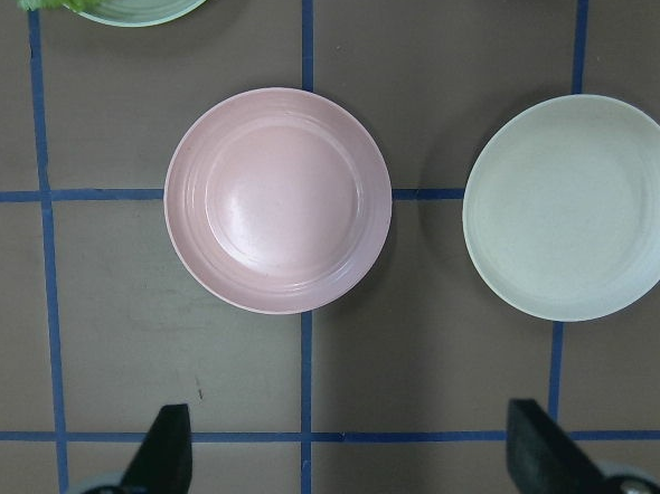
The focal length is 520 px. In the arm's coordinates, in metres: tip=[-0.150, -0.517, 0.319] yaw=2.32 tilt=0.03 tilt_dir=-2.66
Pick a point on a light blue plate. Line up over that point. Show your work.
Light blue plate: pixel (163, 2)
Going straight down, the gripper lands at: (318, 257)
Offset right in the image ≈ -0.130 m
Offset up in the image ≈ 0.230 m
Image right, in the arm's axes = (cos(yaw), sin(yaw)) = (cos(2.32), sin(2.32)) = (-0.681, 0.732)
Image up, in the arm's axes = (-sin(yaw), cos(yaw)) = (-0.732, -0.681)
Move = offset right × image right + offset up × image up = -0.130 × (-0.681, 0.732) + 0.230 × (-0.732, -0.681) = (-0.080, -0.252) m
Goal = tip + move = (-0.150, -0.517) + (-0.080, -0.252) = (-0.230, -0.769) m
Length of the move = √((-0.080)² + (-0.252)²) = 0.264 m
Lined up already (within 0.02 m)? 0.264 ≥ 0.02, so no
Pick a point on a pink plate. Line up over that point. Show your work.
Pink plate: pixel (277, 198)
Going straight down, the gripper lands at: (318, 257)
Offset right in the image ≈ -0.037 m
Offset up in the image ≈ 0.057 m
Image right, in the arm's axes = (cos(yaw), sin(yaw)) = (cos(2.32), sin(2.32)) = (-0.681, 0.732)
Image up, in the arm's axes = (-sin(yaw), cos(yaw)) = (-0.732, -0.681)
Move = offset right × image right + offset up × image up = -0.037 × (-0.681, 0.732) + 0.057 × (-0.732, -0.681) = (-0.017, -0.066) m
Goal = tip + move = (-0.150, -0.517) + (-0.017, -0.066) = (-0.167, -0.583) m
Length of the move = √((-0.017)² + (-0.066)²) = 0.068 m
Lined up already (within 0.02 m)? 0.068 ≥ 0.02, so no
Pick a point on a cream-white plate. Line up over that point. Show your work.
Cream-white plate: pixel (562, 209)
Going straight down, the gripper lands at: (318, 257)
Offset right in the image ≈ 0.224 m
Offset up in the image ≈ 0.041 m
Image right, in the arm's axes = (cos(yaw), sin(yaw)) = (cos(2.32), sin(2.32)) = (-0.681, 0.732)
Image up, in the arm's axes = (-sin(yaw), cos(yaw)) = (-0.732, -0.681)
Move = offset right × image right + offset up × image up = 0.224 × (-0.681, 0.732) + 0.041 × (-0.732, -0.681) = (-0.183, 0.136) m
Goal = tip + move = (-0.150, -0.517) + (-0.183, 0.136) = (-0.333, -0.381) m
Length of the move = √((-0.183)² + 0.136²) = 0.228 m
Lined up already (within 0.02 m)? 0.228 ≥ 0.02, so no
